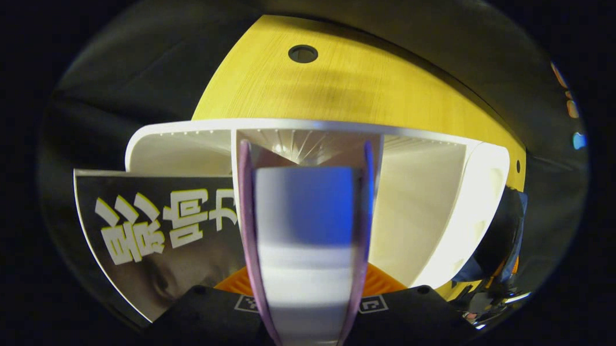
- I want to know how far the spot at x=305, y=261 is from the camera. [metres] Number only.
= 0.057
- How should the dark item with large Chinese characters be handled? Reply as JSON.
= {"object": "dark item with large Chinese characters", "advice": "Grip it gently by an edge and avoid bending or scratching the printed face."}
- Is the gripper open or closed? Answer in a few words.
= Likely closed on an object.
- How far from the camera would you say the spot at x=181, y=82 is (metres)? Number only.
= 0.371
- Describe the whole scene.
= A wide-angle wrist view shows a white compartmented holder in front of a yellow wood-grain panel with a round hole. A blurry pale object with a blue patch is in the center, close to the camera, and a dark printed item with large Chinese characters is on the left. The edges of the view are dark, with some cluttered items at the right.
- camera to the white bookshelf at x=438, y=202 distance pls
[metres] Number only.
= 0.138
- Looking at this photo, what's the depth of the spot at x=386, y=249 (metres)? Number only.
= 0.222
